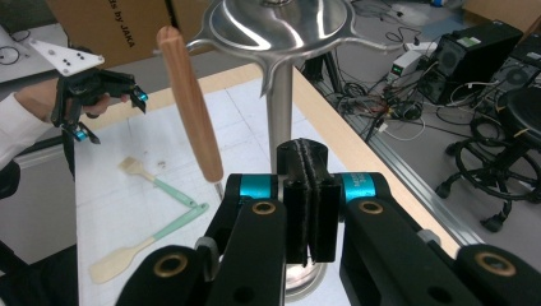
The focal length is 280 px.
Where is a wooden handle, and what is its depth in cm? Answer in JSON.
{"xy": [171, 45], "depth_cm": 13.4}
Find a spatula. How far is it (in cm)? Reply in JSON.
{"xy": [114, 264], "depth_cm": 45.0}
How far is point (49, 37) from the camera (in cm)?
198.6
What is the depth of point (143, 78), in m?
1.796
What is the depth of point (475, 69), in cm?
141.5
